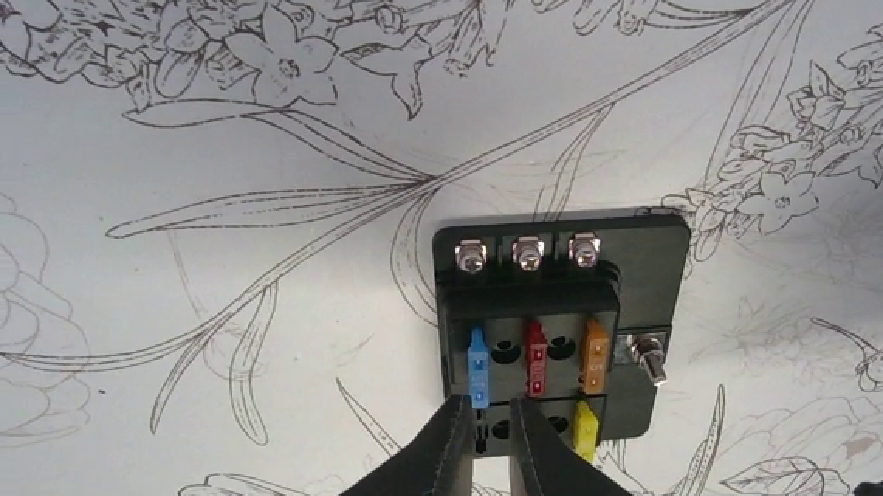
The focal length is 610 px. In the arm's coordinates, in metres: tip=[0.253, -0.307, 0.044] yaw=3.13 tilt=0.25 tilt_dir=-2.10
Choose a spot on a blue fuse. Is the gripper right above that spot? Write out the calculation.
Blue fuse: at (476, 349)
Spot straight below the gripper: (466, 375)
Gap right in the picture ≈ 0.002 m
Gap up in the picture ≈ 0.008 m
Picture right, in the arm's axes = (cos(yaw), sin(yaw)) = (cos(3.13), sin(3.13)) = (-1.000, 0.012)
Picture up, in the arm's axes = (-sin(yaw), cos(yaw)) = (-0.012, -1.000)
Move = gap right × picture right + gap up × picture up = 0.002 × (-1.000, 0.012) + 0.008 × (-0.012, -1.000) = (-0.002, -0.008) m
Goal = tip + move = (0.253, -0.307) + (-0.002, -0.008) = (0.251, -0.315) m
Length of the move = √((-0.002)² + (-0.008)²) = 0.008 m
Lined up (within 0.02 m)? 0.008 < 0.02, so yes
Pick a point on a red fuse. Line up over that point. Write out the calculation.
Red fuse: at (535, 334)
Spot straight below the gripper: (466, 375)
Gap right in the picture ≈ 0.018 m
Gap up in the picture ≈ 0.010 m
Picture right, in the arm's axes = (cos(yaw), sin(yaw)) = (cos(3.13), sin(3.13)) = (-1.000, 0.012)
Picture up, in the arm's axes = (-sin(yaw), cos(yaw)) = (-0.012, -1.000)
Move = gap right × picture right + gap up × picture up = 0.018 × (-1.000, 0.012) + 0.010 × (-0.012, -1.000) = (-0.018, -0.010) m
Goal = tip + move = (0.253, -0.307) + (-0.018, -0.010) = (0.235, -0.317) m
Length of the move = √((-0.018)² + (-0.010)²) = 0.021 m
Already lined up (within 0.02 m)? 0.021 ≥ 0.02, so no
